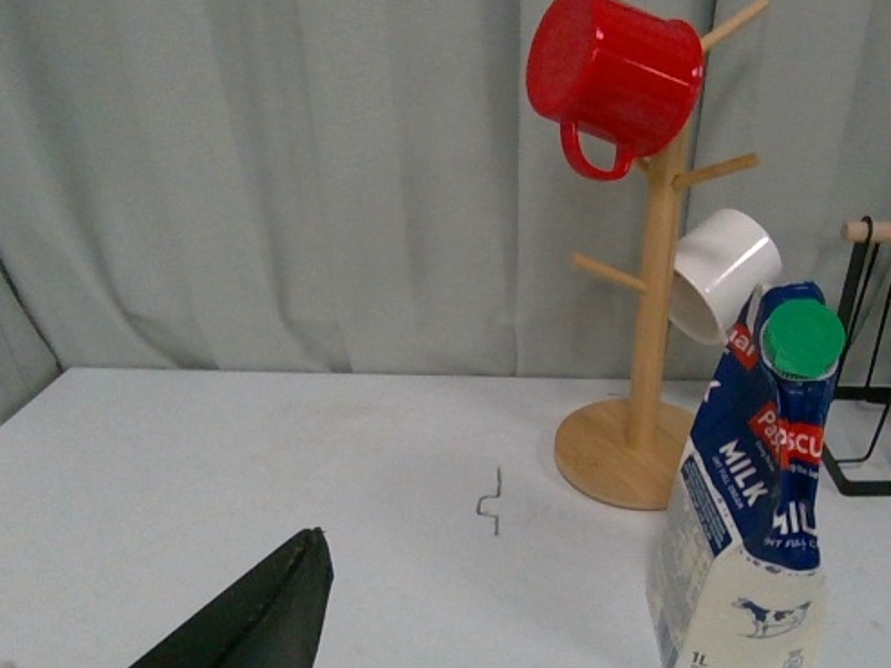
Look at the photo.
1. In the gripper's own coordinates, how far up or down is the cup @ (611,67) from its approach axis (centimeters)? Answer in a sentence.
In the gripper frame, the vertical correction needed to align with the cup @ (611,67) is 2.7 cm up.
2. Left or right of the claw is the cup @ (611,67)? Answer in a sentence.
The cup @ (611,67) is positioned to the gripper's right.
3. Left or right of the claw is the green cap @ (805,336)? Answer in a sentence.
The green cap @ (805,336) is positioned to the gripper's right.
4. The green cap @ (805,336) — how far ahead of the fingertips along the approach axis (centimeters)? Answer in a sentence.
Along the gripper's pointing direction, the green cap @ (805,336) lies ahead of the fingertips by 17.6 cm.
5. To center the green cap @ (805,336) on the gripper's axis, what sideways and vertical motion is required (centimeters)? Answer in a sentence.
To center the green cap @ (805,336) on the tool axis, the gripper moves 9.3 cm right and 5.5 cm down.
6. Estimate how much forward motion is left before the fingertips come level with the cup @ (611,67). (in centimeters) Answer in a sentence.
The cup @ (611,67) lies ahead of the gripper tips, along the gripper axis, by 31.1 cm.
